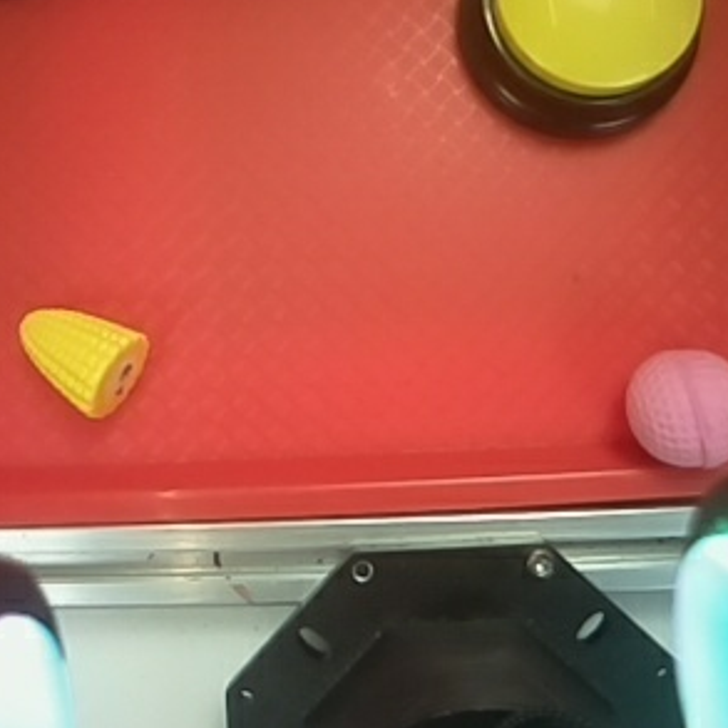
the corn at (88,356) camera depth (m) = 0.268
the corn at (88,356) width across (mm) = 27
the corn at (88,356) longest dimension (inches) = 1.7
